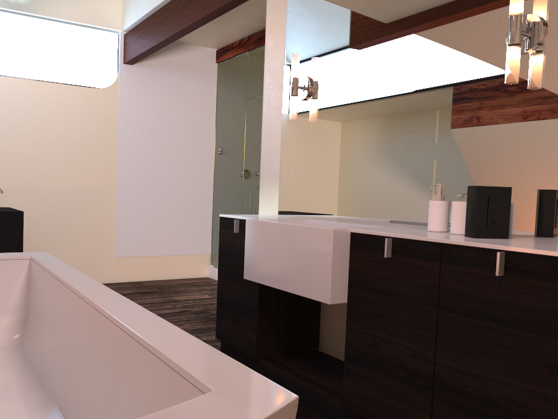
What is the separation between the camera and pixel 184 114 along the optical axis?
5.89 meters

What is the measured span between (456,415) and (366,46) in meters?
1.60

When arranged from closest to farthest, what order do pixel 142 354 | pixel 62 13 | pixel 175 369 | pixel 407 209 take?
pixel 175 369 < pixel 142 354 < pixel 407 209 < pixel 62 13

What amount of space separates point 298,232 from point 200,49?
440 centimetres

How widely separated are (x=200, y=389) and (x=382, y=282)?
103 cm

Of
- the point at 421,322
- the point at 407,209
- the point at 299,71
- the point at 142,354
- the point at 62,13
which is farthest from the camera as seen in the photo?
the point at 62,13

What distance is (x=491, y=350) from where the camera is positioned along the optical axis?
146 cm

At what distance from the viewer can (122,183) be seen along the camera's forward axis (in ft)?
18.2

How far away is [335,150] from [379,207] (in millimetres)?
414

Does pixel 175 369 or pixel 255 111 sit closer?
pixel 175 369

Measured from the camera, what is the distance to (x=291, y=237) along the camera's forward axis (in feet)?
6.97

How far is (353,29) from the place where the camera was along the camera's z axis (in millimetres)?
2540

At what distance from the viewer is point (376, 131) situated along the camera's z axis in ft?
7.81

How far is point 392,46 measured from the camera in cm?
232

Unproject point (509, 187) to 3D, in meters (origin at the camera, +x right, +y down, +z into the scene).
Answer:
(0.71, -0.07, 1.68)

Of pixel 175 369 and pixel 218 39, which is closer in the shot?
pixel 175 369

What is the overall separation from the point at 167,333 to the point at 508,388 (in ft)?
2.95

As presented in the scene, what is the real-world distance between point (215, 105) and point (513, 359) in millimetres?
5096

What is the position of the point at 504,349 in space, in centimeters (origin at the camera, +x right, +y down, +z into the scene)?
(59, 37, 143)

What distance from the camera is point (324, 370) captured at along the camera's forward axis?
2.38 meters

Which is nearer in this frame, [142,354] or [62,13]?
[142,354]

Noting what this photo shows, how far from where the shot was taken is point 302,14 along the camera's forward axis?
2.89 meters

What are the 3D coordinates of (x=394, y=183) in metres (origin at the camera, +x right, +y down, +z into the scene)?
(0.48, -0.11, 2.28)
